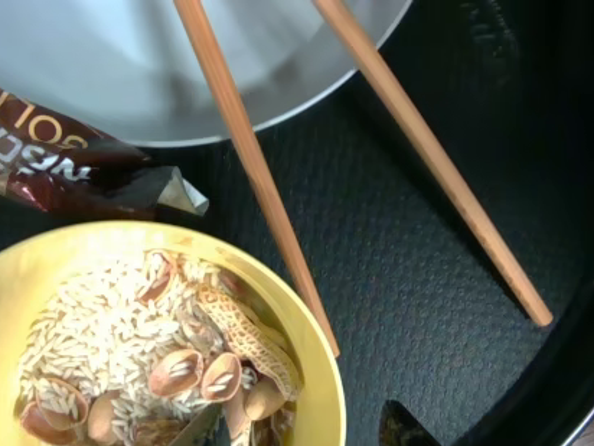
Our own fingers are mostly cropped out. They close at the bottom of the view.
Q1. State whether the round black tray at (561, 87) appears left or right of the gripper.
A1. right

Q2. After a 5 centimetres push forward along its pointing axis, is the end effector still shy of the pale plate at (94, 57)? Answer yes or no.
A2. Yes

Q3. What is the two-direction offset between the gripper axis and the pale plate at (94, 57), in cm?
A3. 7.2 left, then 6.5 up

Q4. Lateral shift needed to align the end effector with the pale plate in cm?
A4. 7.2 left

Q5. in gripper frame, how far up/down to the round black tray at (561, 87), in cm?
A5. 5.3 up

